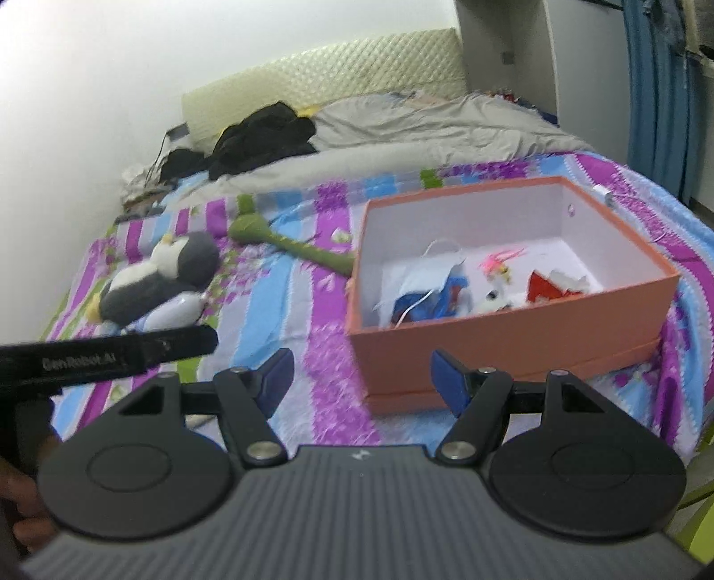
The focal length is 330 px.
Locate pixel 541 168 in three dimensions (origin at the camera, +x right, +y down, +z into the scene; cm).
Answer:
(45.1, -27.5, 70.1)

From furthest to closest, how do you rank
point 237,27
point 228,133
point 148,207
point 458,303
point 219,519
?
point 237,27 → point 228,133 → point 148,207 → point 458,303 → point 219,519

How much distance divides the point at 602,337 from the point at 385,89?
1.999m

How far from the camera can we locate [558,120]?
1.564 metres

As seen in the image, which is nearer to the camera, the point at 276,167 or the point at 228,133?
the point at 276,167

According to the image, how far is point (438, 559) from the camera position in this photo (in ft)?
0.114

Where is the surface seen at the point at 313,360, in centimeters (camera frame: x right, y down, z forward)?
(-5.9, 10.3, 41.2)

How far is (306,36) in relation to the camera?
1.678 meters

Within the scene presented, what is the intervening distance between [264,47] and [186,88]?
609 mm

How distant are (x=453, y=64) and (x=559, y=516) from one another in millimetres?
2287

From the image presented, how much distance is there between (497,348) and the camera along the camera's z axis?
25.6 centimetres

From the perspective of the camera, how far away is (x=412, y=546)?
3.8 cm

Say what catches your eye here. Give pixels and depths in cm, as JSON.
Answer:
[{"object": "grey-and-white plush penguin", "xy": [161, 277], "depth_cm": 58.5}, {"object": "pink box", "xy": [491, 339], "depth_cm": 25.2}]

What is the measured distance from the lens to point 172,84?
5.662 feet

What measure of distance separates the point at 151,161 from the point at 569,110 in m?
2.792

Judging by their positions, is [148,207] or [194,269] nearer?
[194,269]

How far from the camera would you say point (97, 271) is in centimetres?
86.5

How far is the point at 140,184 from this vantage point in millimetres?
1685
